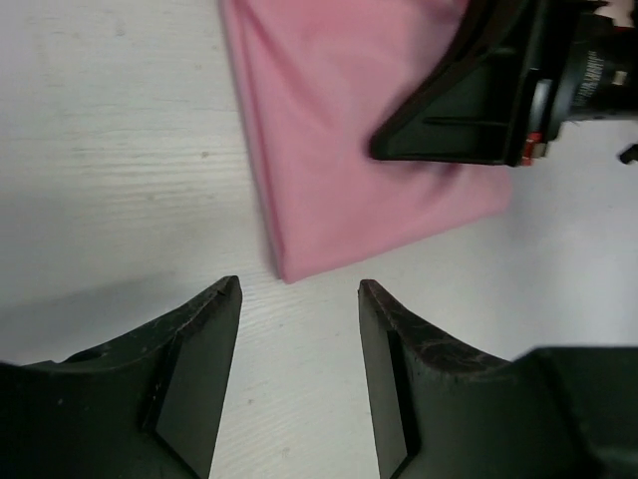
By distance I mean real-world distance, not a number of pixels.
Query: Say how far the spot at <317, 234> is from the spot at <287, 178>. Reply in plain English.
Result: It comes to 3.7 centimetres.
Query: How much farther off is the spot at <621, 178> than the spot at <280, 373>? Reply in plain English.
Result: About 23.6 centimetres further away.
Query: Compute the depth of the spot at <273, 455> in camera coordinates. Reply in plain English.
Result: Somewhere near 23.3 centimetres.
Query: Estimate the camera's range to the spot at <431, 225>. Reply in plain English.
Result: It's about 26.6 centimetres away.
